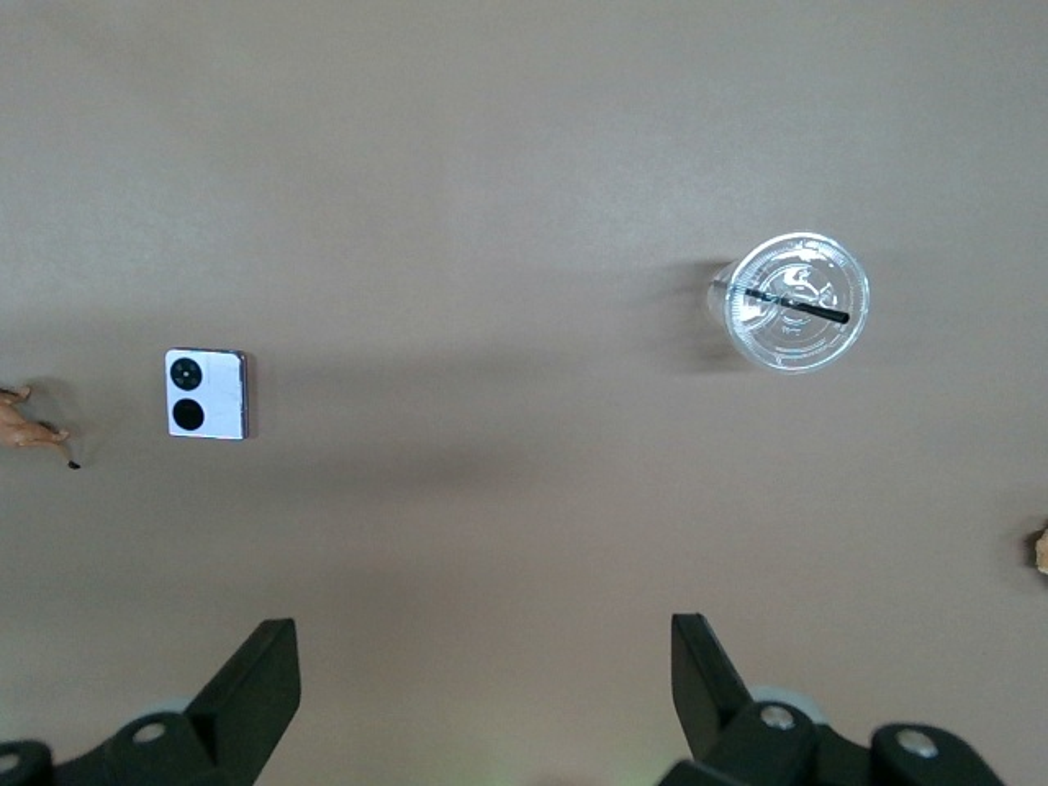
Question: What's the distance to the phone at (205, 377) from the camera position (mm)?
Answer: Roughly 602mm

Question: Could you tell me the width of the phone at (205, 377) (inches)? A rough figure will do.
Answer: Roughly 3in

